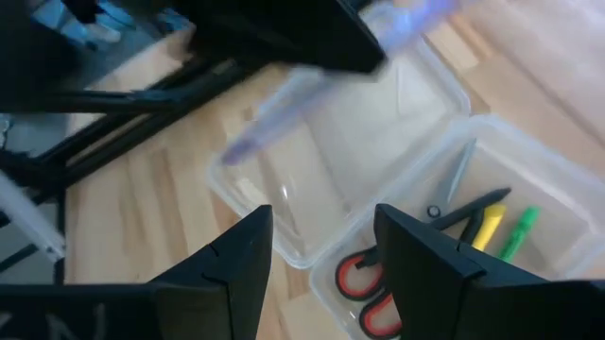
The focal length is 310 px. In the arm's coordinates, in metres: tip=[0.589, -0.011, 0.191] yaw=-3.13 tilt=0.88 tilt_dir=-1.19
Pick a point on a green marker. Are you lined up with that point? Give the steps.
Green marker: at (530, 215)
Going straight down, the gripper lands at: (398, 277)
Gap right in the picture ≈ 0.109 m
Gap up in the picture ≈ 0.043 m
Picture right, in the arm's axes = (cos(yaw), sin(yaw)) = (cos(-3.13), sin(-3.13)) = (-1.000, -0.012)
Picture up, in the arm's axes = (-sin(yaw), cos(yaw)) = (0.012, -1.000)
Move = gap right × picture right + gap up × picture up = 0.109 × (-1.000, -0.012) + 0.043 × (0.012, -1.000) = (-0.108, -0.044) m
New position = tip + move = (0.589, -0.011) + (-0.108, -0.044) = (0.481, -0.055) m
Distance to move = √((-0.108)² + (-0.044)²) = 0.117 m
Lined up (within 0.02 m)? 0.117 ≥ 0.02, so no
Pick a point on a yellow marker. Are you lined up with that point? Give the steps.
Yellow marker: at (494, 211)
Going straight down, the gripper lands at: (398, 277)
Gap right in the picture ≈ 0.085 m
Gap up in the picture ≈ 0.049 m
Picture right, in the arm's axes = (cos(yaw), sin(yaw)) = (cos(-3.13), sin(-3.13)) = (-1.000, -0.012)
Picture up, in the arm's axes = (-sin(yaw), cos(yaw)) = (0.012, -1.000)
Move = gap right × picture right + gap up × picture up = 0.085 × (-1.000, -0.012) + 0.049 × (0.012, -1.000) = (-0.084, -0.050) m
New position = tip + move = (0.589, -0.011) + (-0.084, -0.050) = (0.505, -0.061) m
Distance to move = √((-0.084)² + (-0.050)²) = 0.098 m
Lined up (within 0.02 m)? 0.098 ≥ 0.02, so no
